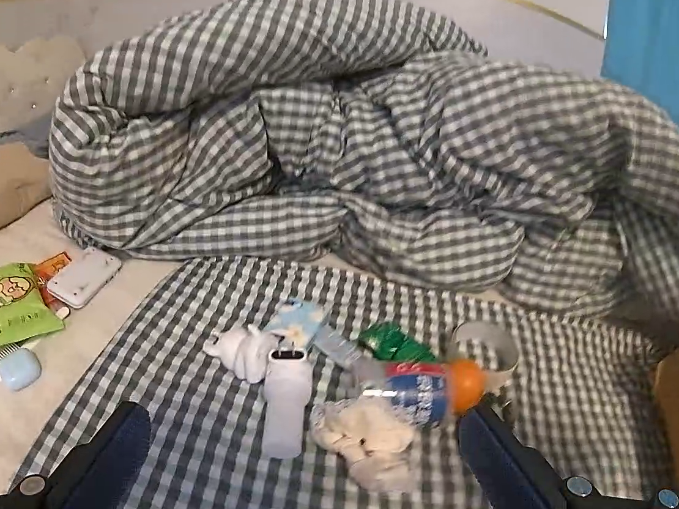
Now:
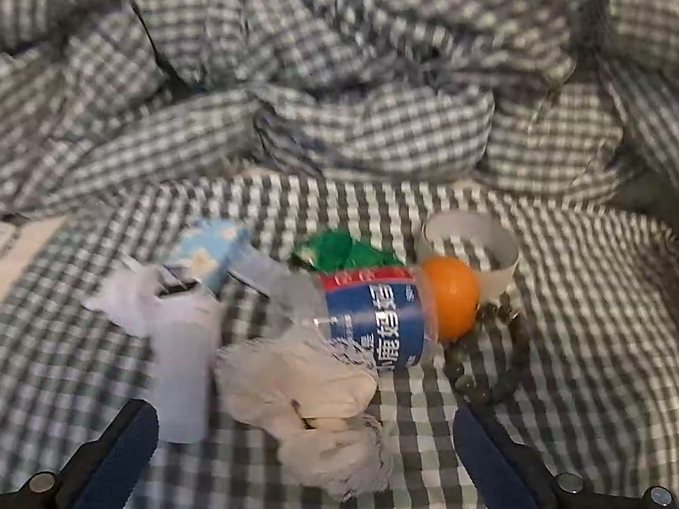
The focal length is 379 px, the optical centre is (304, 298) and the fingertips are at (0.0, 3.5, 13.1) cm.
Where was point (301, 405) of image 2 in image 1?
[366, 442]
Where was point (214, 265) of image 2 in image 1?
[306, 339]
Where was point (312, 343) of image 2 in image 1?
[380, 407]
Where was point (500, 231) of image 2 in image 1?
[509, 339]
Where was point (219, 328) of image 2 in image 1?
[311, 386]
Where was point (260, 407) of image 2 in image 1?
[340, 441]
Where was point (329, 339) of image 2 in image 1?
[390, 406]
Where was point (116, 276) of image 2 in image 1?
[234, 335]
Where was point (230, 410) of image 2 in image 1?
[319, 440]
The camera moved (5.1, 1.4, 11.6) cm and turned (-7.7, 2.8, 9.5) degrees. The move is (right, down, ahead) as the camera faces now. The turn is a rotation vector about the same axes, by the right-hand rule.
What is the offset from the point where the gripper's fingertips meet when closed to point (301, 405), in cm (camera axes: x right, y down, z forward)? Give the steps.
Same point in image 1: (366, 442)
Lens distortion: too large to triangulate
Estimated depth ~ 17.7 cm
Right of the camera = (x - centre x) * depth / focal length = (301 - 304) * 17.7 / 379 = -0.1 cm
Down from the camera = (y - centre y) * depth / focal length = (405 - 298) * 17.7 / 379 = 5.0 cm
Offset = (right, down, depth) - fingertips = (-0.1, 5.0, 17.7) - (0.0, 3.5, 13.1) = (-0.1, 1.5, 4.6) cm
If I closed now, would that point be between the fingertips? no
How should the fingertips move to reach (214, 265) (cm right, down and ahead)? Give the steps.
Same point in image 1: (306, 339)
Lens distortion: small
With the camera's turn undone = (306, 339) rotated by (7.7, -2.8, -9.5) degrees = (290, 289)
Shift in x = 290 - 214 = 76 px
Pixels from centre = 290 - 304 = -14 px
Depth = (focal length * move right - pixels from centre * move ahead) / shift = (379 * 5.1 - (-14) * 11.6) / 76 = (1932.9 - (-162.4)) / 76 = 2095.3 / 76 = 27.6 cm
Right of the camera ~ -6.7 cm
Down from the camera ~ -2.4 cm
Offset = (right, down, depth) - fingertips = (-6.7, -2.4, 27.6) - (0.0, 3.5, 13.1) = (-6.7, -5.9, 14.5) cm
If I closed now, would that point be between the fingertips? no
